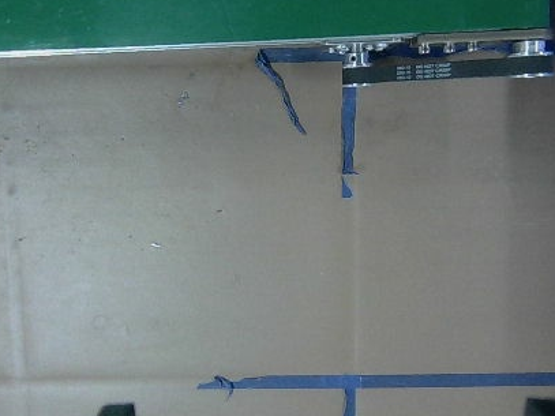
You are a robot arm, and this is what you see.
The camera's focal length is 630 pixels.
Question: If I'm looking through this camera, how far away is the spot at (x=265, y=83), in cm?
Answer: Approx. 44.5cm.

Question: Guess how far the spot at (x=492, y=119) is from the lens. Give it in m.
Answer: Approx. 0.444m.

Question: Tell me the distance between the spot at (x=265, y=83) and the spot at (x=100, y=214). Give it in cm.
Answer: Approx. 15.3cm.

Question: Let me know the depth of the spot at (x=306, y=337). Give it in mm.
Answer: Approx. 472mm.

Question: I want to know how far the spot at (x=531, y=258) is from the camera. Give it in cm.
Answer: Approx. 45.8cm.

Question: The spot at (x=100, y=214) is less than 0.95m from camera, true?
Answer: Yes.

